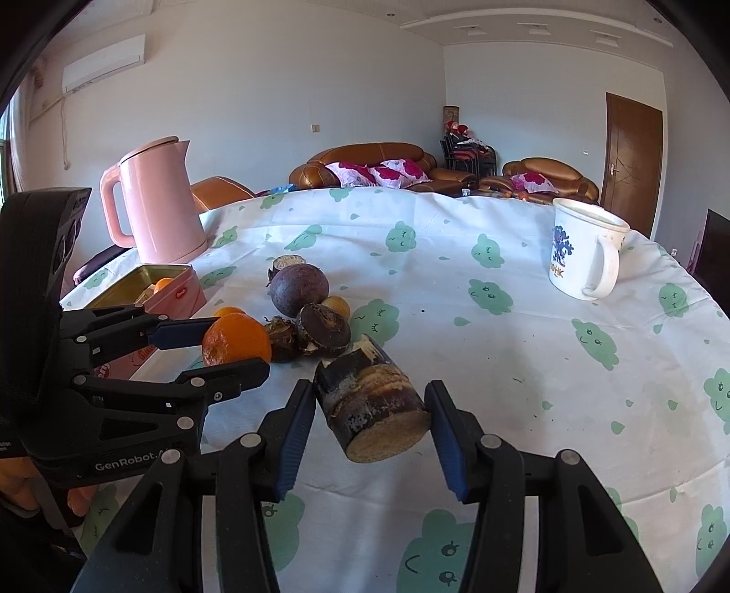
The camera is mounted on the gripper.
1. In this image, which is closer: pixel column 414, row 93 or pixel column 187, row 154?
Between pixel column 414, row 93 and pixel column 187, row 154, the one closer to the camera is pixel column 187, row 154.
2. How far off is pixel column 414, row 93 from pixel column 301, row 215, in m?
A string stretched from pixel column 301, row 215 to pixel column 414, row 93 would measure 4.0 m.
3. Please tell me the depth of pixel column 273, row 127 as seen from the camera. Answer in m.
The photo places pixel column 273, row 127 at a depth of 2.2 m.
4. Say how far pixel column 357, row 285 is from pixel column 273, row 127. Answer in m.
The Euclidean distance from pixel column 357, row 285 to pixel column 273, row 127 measures 2.8 m.
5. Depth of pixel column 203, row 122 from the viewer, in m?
The distance between the lens and pixel column 203, row 122 is 1.7 m.
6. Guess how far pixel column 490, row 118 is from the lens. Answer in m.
From the lens, pixel column 490, row 118 is about 3.1 m away.
